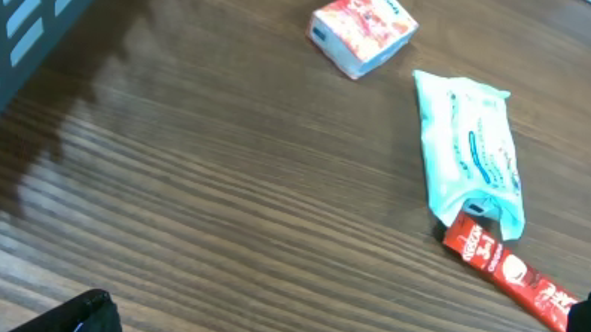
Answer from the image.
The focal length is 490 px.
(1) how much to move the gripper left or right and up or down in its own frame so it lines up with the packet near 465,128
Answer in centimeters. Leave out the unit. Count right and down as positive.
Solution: [7.8, 6.6]
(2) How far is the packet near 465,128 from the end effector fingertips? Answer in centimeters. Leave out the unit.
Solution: 25.7
